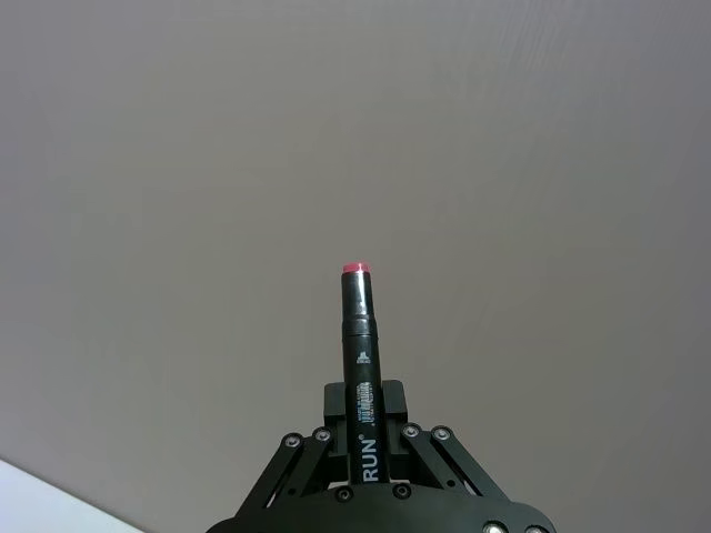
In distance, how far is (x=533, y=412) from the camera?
240 mm

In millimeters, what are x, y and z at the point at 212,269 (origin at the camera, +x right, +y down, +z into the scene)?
(-91, 1, 284)

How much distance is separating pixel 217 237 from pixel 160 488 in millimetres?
191

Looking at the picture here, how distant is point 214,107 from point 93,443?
26.3 cm

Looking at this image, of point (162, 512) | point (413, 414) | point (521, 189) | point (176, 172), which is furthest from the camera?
point (162, 512)

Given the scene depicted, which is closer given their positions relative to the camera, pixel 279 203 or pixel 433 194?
pixel 433 194

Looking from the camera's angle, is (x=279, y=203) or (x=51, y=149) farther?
(x=51, y=149)

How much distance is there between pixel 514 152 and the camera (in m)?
0.23

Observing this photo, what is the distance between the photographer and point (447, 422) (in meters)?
0.25

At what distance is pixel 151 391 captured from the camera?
0.31 m

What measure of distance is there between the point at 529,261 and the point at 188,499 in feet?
0.92

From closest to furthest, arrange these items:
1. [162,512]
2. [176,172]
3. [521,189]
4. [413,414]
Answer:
1. [521,189]
2. [413,414]
3. [176,172]
4. [162,512]

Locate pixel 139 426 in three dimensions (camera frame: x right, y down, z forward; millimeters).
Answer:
(-155, 116, 314)

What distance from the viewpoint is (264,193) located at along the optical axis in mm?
268

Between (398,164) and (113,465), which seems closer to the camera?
(398,164)

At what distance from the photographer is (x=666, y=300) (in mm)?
216

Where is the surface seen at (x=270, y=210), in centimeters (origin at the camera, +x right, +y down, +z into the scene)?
(-5.1, -3.5, 26.9)

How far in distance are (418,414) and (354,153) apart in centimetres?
15.7

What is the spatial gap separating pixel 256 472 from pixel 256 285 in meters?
0.13

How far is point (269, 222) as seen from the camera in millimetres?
270

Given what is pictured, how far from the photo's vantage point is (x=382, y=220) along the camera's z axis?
0.824 ft

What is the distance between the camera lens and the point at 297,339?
0.27 m

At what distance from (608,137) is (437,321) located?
128mm
